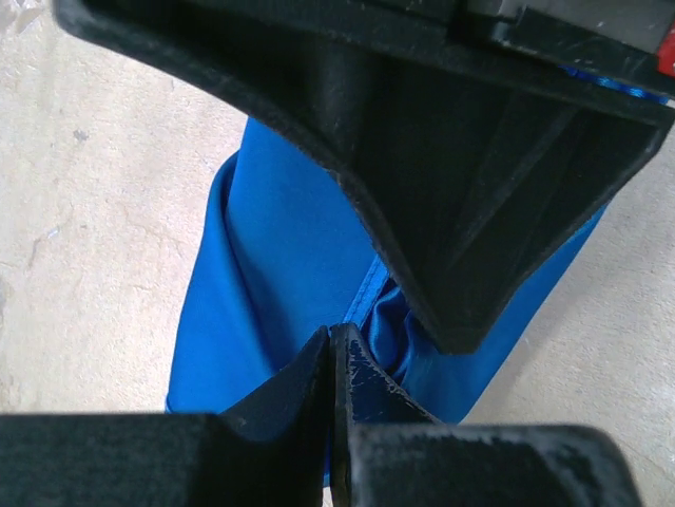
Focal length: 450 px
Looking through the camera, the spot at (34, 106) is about 251 mm away.
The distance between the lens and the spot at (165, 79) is 213 mm.
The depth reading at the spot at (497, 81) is 71 mm.
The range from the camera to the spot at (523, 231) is 104 mm.
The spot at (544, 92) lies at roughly 72 mm from the camera.
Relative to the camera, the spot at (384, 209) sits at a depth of 89 mm.
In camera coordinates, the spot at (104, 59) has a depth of 230 mm.
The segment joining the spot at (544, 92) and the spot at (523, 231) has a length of 40 mm.
